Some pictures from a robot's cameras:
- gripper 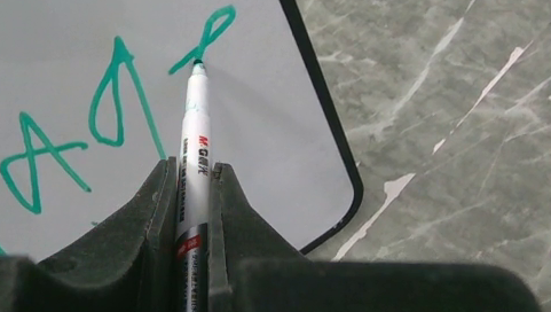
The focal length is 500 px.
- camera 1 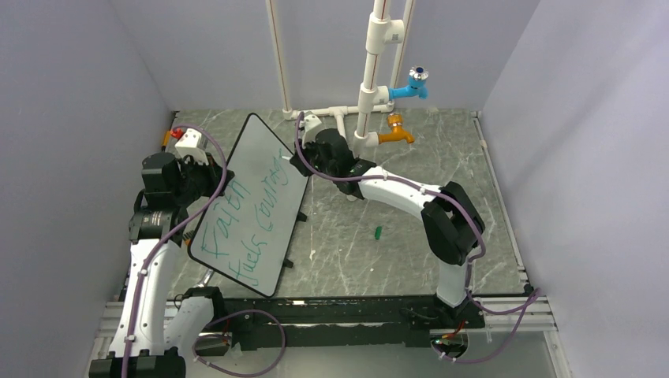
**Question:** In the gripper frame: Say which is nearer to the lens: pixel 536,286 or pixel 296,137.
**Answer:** pixel 296,137

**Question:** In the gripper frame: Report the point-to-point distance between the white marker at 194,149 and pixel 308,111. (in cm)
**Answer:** 7.5

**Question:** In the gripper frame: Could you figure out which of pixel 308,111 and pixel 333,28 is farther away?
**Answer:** pixel 333,28

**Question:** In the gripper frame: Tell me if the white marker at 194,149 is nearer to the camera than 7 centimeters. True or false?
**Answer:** false

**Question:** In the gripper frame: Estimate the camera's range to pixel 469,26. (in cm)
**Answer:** 33.9

